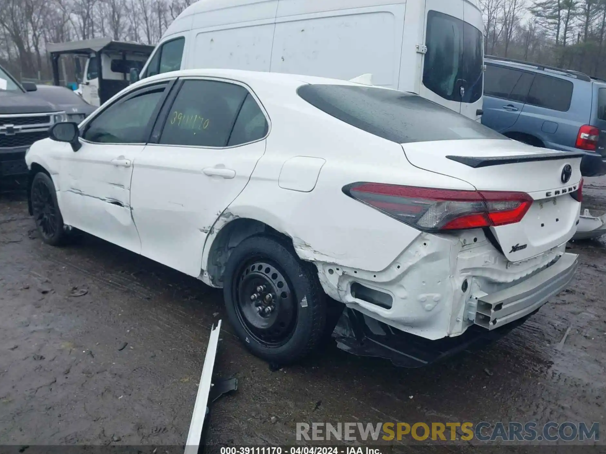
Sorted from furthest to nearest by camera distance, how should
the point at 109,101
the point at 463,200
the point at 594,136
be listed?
the point at 594,136 > the point at 109,101 > the point at 463,200

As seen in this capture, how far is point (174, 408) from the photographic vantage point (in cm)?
270

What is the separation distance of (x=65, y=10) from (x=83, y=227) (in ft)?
137

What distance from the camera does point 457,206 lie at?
7.39 ft

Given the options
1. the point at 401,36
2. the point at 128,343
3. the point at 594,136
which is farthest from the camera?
the point at 594,136

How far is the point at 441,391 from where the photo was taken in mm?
2931

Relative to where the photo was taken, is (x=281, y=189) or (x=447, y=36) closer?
(x=281, y=189)

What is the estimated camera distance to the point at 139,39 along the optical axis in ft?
125

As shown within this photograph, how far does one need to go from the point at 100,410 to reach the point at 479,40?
601 cm

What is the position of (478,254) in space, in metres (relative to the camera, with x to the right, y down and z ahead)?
(0.83, 0.13, 2.36)

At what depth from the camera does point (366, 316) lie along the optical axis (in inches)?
105

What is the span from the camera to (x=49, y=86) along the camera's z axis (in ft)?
30.4

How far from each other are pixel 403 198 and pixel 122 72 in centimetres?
1375

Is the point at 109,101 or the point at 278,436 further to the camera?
the point at 109,101

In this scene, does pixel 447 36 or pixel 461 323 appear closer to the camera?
pixel 461 323

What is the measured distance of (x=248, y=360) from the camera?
3149 mm

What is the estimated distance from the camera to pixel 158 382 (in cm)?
292

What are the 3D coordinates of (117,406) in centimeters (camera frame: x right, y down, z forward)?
(-99, 96, 270)

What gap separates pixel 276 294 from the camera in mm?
2881

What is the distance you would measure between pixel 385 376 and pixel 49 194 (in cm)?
369

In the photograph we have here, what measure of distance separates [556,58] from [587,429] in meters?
31.8

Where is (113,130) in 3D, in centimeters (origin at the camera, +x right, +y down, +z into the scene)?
(-156, -79, 413)

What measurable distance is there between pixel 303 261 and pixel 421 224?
75cm
